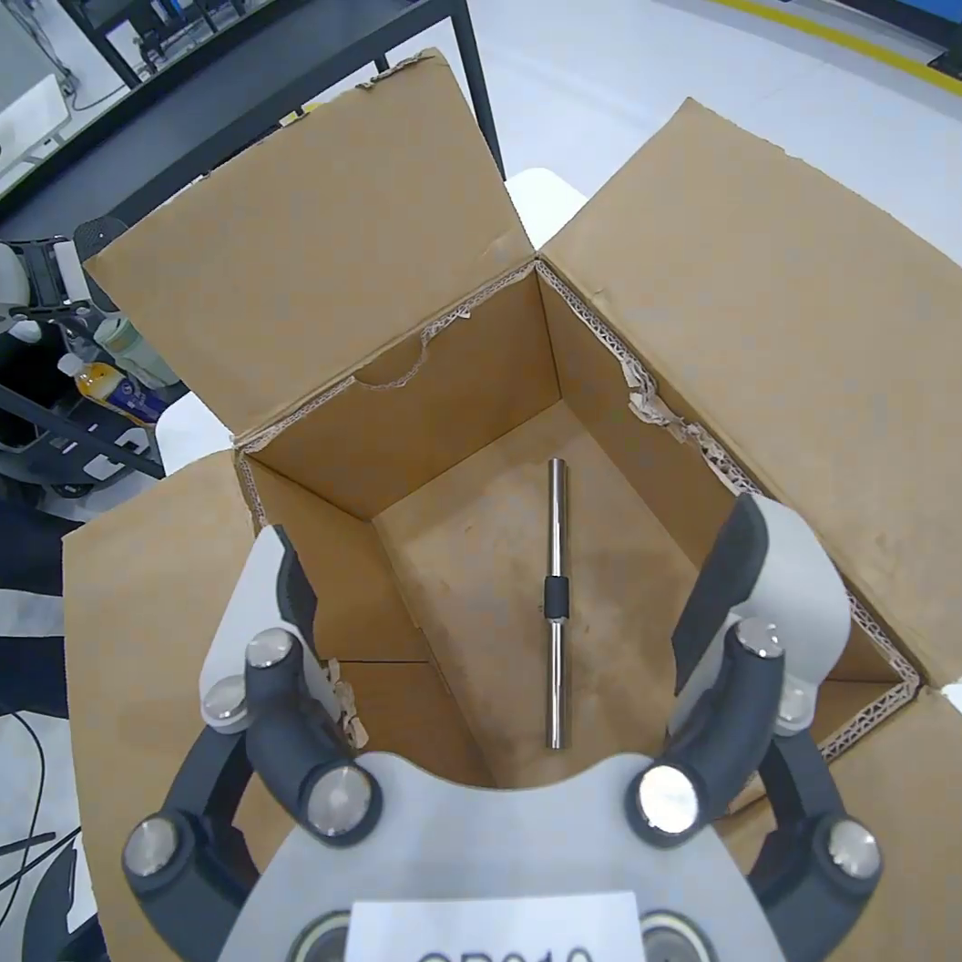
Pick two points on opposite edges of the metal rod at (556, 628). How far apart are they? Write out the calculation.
True span ≈ 21.7 cm
Edge pixels: (553, 458), (559, 749)
Span in pixels = √((559 - 553)² + (749 - 458)²) = 291 px
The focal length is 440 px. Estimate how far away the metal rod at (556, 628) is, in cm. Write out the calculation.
Depth = focal length × true span / span in pixels = 440 × 21.7 / 291 = 32.8 cm
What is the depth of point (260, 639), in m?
0.08
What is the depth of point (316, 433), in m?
0.29
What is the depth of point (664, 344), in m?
0.23
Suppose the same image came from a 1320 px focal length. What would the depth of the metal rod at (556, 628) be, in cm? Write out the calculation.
Depth = focal length × true span / span in pixels = 1320 × 21.7 / 291 = 98.4 cm
